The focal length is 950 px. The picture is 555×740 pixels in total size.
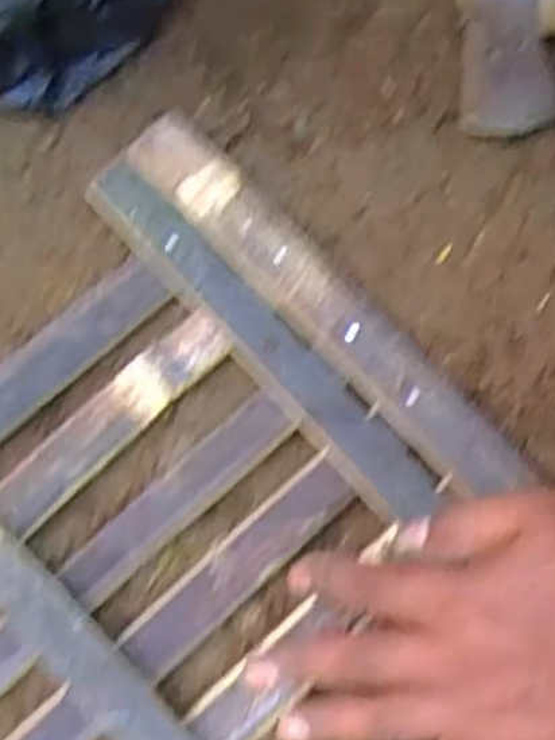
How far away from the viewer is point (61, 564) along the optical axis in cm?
42.4

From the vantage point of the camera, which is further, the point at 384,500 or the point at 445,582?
the point at 384,500

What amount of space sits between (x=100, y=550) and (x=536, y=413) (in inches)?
7.95

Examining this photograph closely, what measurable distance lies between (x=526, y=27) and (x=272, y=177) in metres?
0.137

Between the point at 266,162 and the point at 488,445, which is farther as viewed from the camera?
the point at 266,162

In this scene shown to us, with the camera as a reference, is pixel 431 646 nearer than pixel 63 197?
Yes

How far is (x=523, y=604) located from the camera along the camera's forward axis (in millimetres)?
344

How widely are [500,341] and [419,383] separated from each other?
0.048 metres

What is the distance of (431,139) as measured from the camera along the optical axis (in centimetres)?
44.3

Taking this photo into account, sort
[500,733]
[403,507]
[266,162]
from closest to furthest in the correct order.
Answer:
[500,733] < [403,507] < [266,162]

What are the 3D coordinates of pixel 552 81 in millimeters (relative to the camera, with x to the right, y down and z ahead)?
(129, -135, 437)

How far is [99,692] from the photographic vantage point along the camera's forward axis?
391mm

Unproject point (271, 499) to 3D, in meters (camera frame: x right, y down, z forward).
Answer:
(-0.002, 0.056, 0.416)

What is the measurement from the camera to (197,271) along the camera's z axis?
43.0cm

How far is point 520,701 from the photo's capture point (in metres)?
0.350

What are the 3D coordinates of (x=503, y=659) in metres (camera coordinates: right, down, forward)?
(0.083, 0.106, 0.345)

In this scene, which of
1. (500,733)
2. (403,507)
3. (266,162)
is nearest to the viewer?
(500,733)

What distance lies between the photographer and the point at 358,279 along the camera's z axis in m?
0.434

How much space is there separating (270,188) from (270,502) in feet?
0.475

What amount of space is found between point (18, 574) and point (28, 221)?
16.7 centimetres

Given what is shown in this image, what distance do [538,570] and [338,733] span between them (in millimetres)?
109

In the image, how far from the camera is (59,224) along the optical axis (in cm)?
45.8

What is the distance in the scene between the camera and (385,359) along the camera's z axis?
415mm
